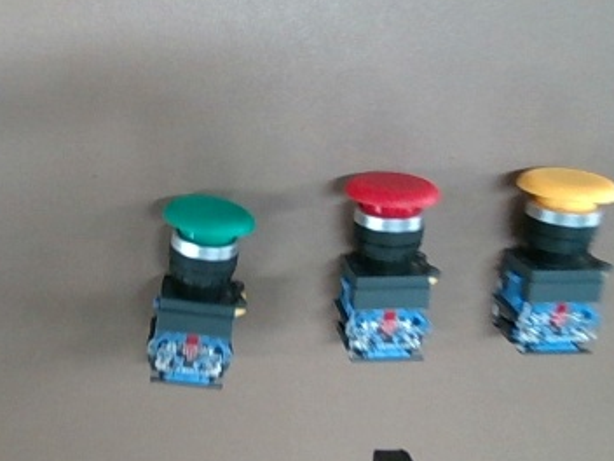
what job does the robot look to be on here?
It looks like picking up or sorting mushroom-head push buttons.
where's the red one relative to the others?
The red push button is between the green one and the yellow one.
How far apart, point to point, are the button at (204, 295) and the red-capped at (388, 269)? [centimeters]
About 7.8 cm
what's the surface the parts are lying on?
a plain grey-brown flat surface
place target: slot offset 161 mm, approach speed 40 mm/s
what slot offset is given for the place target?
161 mm
